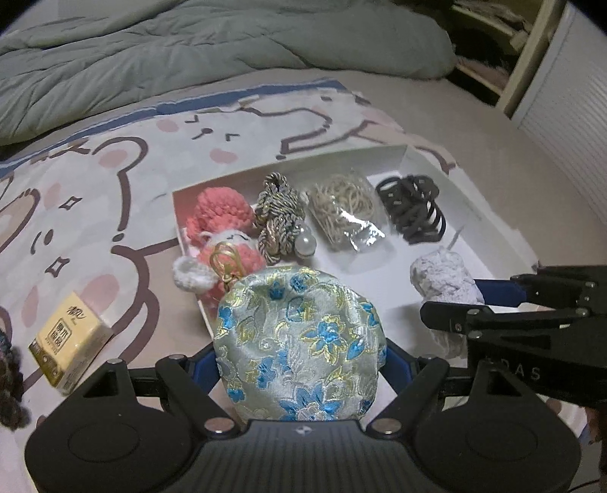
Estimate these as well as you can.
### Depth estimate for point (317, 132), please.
Around 40.7 cm

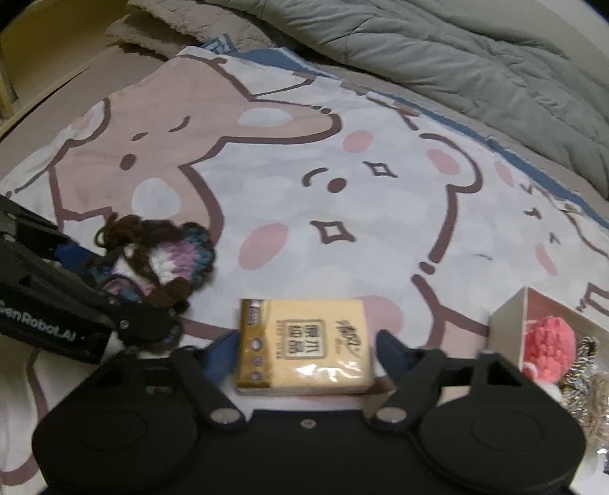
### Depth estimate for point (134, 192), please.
Around 23.3 cm

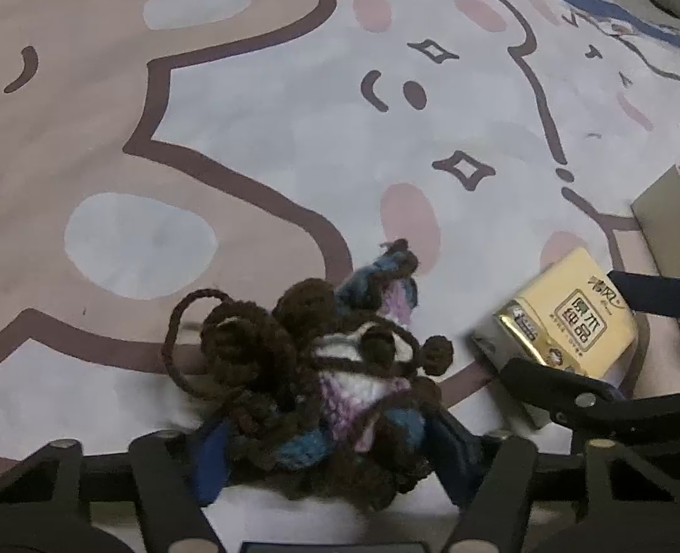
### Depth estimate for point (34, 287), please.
Around 16.0 cm

